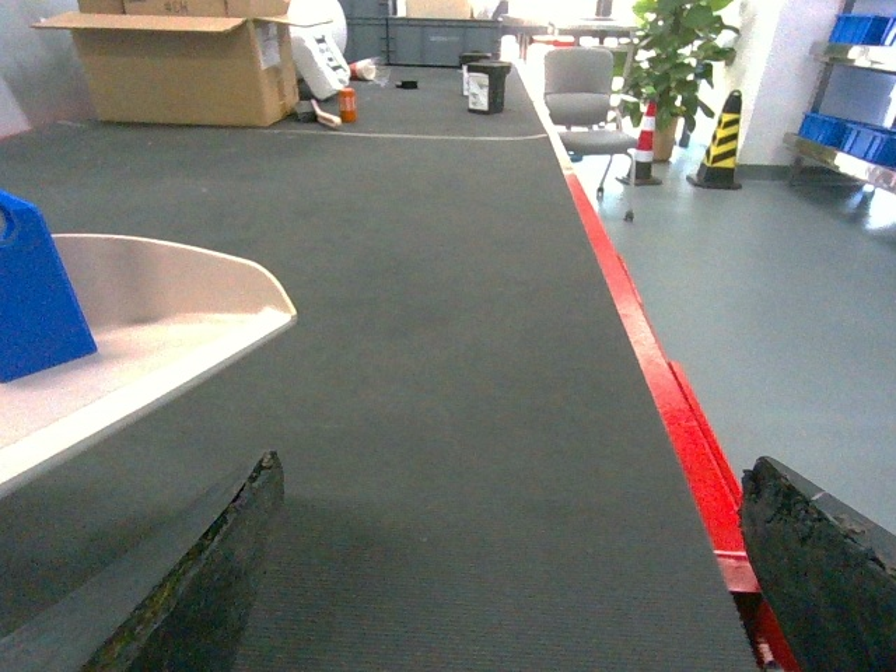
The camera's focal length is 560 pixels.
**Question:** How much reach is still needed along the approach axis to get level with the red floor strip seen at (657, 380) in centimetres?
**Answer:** 35.8 cm

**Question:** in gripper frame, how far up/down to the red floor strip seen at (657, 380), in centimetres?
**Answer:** down: 21.4 cm

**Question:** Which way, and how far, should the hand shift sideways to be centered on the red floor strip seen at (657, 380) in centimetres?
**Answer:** right: 16.9 cm

